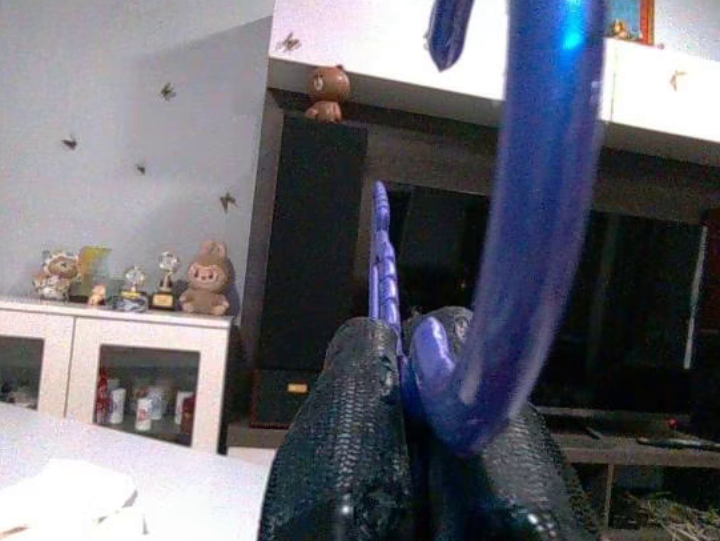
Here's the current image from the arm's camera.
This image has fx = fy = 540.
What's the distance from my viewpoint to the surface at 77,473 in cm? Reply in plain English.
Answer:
The surface at 77,473 is at a depth of 62 cm.
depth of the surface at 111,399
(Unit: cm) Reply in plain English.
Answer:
The z-distance from the camera to the surface at 111,399 is 135 cm.
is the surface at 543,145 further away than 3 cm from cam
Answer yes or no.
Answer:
Yes.
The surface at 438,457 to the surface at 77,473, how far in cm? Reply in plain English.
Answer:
Measured in 3D, the distance from the surface at 438,457 to the surface at 77,473 is 69 cm.
